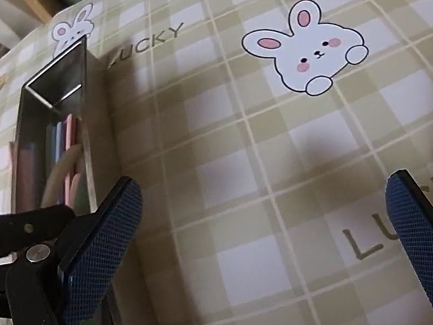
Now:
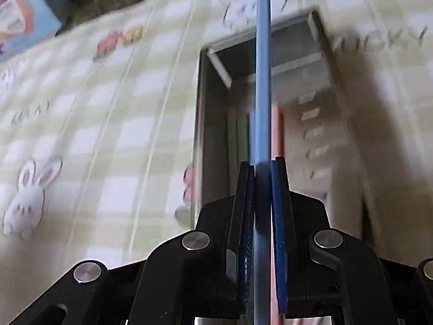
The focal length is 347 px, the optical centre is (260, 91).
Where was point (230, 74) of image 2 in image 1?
[46, 99]
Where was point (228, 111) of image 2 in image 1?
[47, 127]
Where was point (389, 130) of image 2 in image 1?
[139, 114]
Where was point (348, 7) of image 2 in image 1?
[132, 20]
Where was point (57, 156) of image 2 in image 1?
out of view
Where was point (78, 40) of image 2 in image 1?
out of view
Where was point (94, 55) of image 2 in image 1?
out of view
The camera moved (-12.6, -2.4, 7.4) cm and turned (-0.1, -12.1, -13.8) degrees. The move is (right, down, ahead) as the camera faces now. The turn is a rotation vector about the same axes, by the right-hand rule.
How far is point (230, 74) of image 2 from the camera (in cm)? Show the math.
In image 1: (46, 99)
Lens distortion: too large to triangulate
Depth ≈ 28.1 cm
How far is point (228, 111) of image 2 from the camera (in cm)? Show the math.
In image 1: (47, 127)
Lens distortion: too large to triangulate
Depth ≈ 26.0 cm
